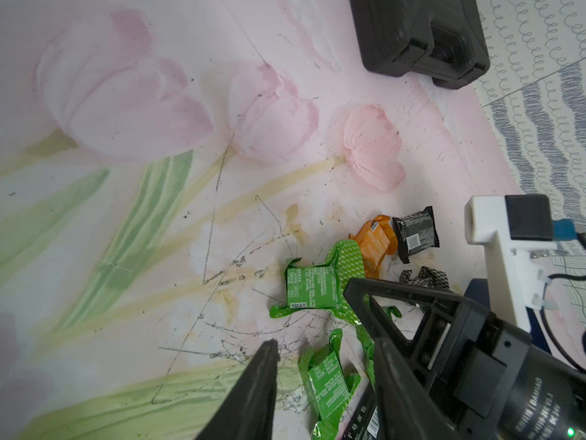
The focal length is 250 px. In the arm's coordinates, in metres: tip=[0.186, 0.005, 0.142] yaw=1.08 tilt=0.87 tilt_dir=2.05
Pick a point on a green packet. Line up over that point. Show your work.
Green packet: at (329, 390)
Going straight down, the gripper lands at: (237, 311)
Gap right in the picture ≈ 0.076 m
Gap up in the picture ≈ -0.065 m
Picture right, in the arm's axes = (cos(yaw), sin(yaw)) = (cos(1.08), sin(1.08)) = (0.471, 0.882)
Picture up, in the arm's axes = (-sin(yaw), cos(yaw)) = (-0.882, 0.471)
Move = gap right × picture right + gap up × picture up = 0.076 × (0.471, 0.882) + (-0.065) × (-0.882, 0.471) = (0.093, 0.036) m
Target = tip + move = (0.186, 0.005) + (0.093, 0.036) = (0.279, 0.041) m
Length of the move = √(0.093² + 0.036²) = 0.100 m
Lined up to begin with (within 0.02 m)? 0.100 ≥ 0.02, so no
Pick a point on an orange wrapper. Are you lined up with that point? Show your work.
Orange wrapper: at (376, 237)
Going straight down, the gripper lands at: (237, 311)
Gap right in the picture ≈ 0.137 m
Gap up in the picture ≈ 0.063 m
Picture right, in the arm's axes = (cos(yaw), sin(yaw)) = (cos(1.08), sin(1.08)) = (0.471, 0.882)
Picture up, in the arm's axes = (-sin(yaw), cos(yaw)) = (-0.882, 0.471)
Move = gap right × picture right + gap up × picture up = 0.137 × (0.471, 0.882) + 0.063 × (-0.882, 0.471) = (0.009, 0.151) m
Target = tip + move = (0.186, 0.005) + (0.009, 0.151) = (0.195, 0.156) m
Length of the move = √(0.009² + 0.151²) = 0.151 m
Lined up (within 0.02 m)? 0.151 ≥ 0.02, so no
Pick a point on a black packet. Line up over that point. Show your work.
Black packet: at (415, 230)
Going straight down, the gripper lands at: (237, 311)
Gap right in the picture ≈ 0.208 m
Gap up in the picture ≈ 0.077 m
Picture right, in the arm's axes = (cos(yaw), sin(yaw)) = (cos(1.08), sin(1.08)) = (0.471, 0.882)
Picture up, in the arm's axes = (-sin(yaw), cos(yaw)) = (-0.882, 0.471)
Move = gap right × picture right + gap up × picture up = 0.208 × (0.471, 0.882) + 0.077 × (-0.882, 0.471) = (0.030, 0.220) m
Target = tip + move = (0.186, 0.005) + (0.030, 0.220) = (0.216, 0.225) m
Length of the move = √(0.030² + 0.220²) = 0.222 m
Lined up to begin with (within 0.02 m)? 0.222 ≥ 0.02, so no
